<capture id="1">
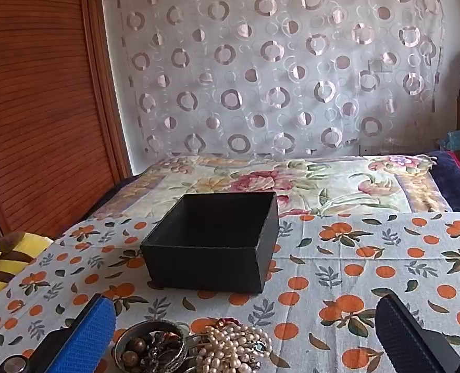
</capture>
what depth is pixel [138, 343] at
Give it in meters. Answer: 0.23 metres
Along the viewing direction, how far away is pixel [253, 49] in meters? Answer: 2.02 metres
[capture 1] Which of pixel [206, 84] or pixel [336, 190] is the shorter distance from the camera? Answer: pixel [336, 190]
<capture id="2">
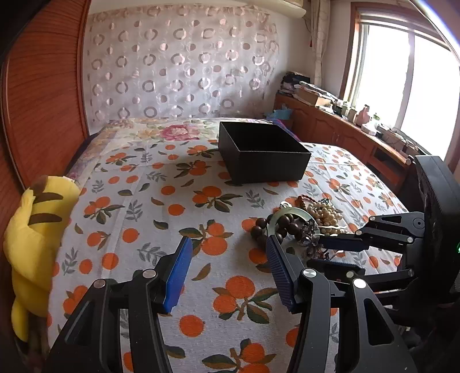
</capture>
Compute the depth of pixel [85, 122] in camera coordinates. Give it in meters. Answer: 0.85 metres
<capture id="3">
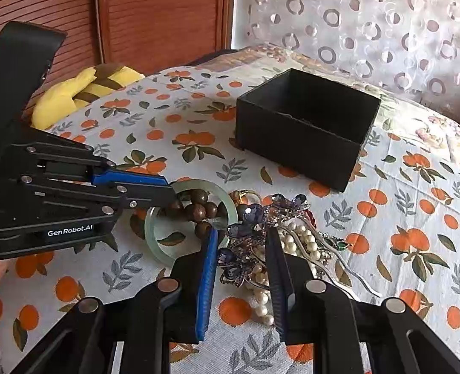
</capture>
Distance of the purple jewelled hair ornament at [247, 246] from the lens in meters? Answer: 0.13 metres
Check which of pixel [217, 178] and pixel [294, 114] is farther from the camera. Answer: pixel [294, 114]
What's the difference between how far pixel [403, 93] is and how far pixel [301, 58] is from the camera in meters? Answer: 0.35 metres
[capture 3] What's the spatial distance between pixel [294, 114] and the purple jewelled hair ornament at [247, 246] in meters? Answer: 0.26 metres
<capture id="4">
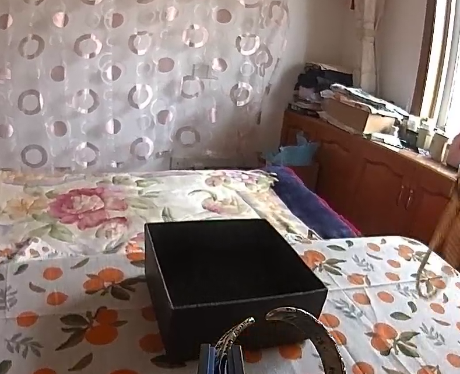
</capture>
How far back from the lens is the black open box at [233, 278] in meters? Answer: 0.36 metres
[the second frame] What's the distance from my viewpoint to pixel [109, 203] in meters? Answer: 0.21 metres
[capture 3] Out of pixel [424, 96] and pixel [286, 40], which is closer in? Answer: pixel [424, 96]
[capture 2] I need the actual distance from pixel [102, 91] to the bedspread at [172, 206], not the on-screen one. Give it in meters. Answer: 2.14 metres
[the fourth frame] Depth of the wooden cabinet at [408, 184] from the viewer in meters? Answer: 1.51 metres
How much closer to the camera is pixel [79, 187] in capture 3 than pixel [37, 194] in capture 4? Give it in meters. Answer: 1.02 metres
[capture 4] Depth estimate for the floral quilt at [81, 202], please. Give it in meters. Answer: 1.14 metres
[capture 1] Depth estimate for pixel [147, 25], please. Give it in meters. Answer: 2.09 metres
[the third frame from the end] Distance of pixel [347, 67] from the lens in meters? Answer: 1.26 metres
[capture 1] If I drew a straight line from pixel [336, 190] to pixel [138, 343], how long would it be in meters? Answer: 1.02 metres
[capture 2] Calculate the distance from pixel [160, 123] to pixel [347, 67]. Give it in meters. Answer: 2.06 metres
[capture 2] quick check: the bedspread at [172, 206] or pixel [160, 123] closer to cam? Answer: the bedspread at [172, 206]
